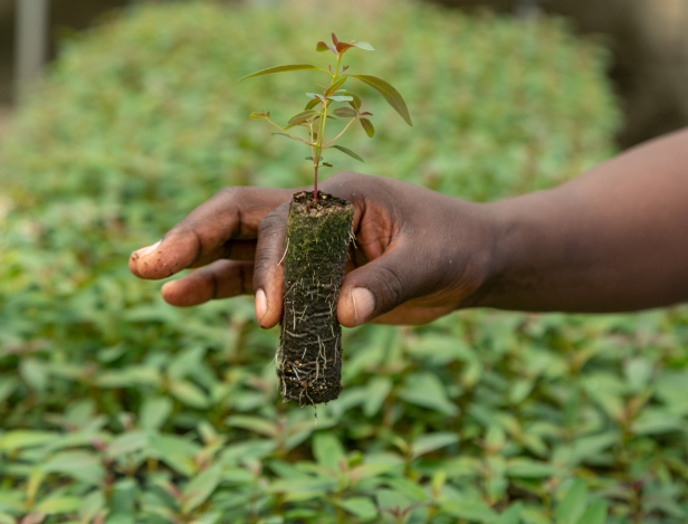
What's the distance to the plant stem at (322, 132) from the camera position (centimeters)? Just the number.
41.3
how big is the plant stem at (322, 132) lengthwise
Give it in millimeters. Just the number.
67
